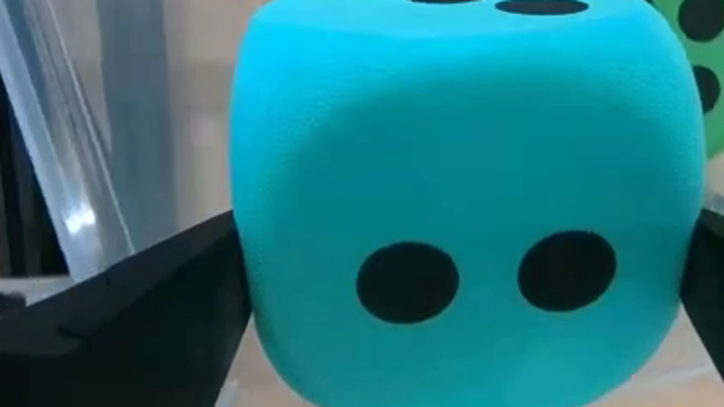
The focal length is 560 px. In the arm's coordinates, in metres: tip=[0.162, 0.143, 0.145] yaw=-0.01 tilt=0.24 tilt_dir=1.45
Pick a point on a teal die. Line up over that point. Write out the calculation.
Teal die: at (468, 144)
Spot straight below the gripper: (468, 222)
Gap right in the image ≈ -0.003 m
Gap up in the image ≈ 0.020 m
Image right, in the arm's axes = (cos(yaw), sin(yaw)) = (cos(-0.01), sin(-0.01)) = (1.000, -0.010)
Image up, in the arm's axes = (-sin(yaw), cos(yaw)) = (0.010, 1.000)
Move = gap right × image right + gap up × image up = -0.003 × (1.000, -0.010) + 0.020 × (0.010, 1.000) = (-0.003, 0.020) m
Target = tip + move = (0.162, 0.143) + (-0.003, 0.020) = (0.159, 0.163) m
Distance to move = √((-0.003)² + 0.020²) = 0.02022 m
Lined up already (within 0.02 m)? 0.02022 ≥ 0.02, so no
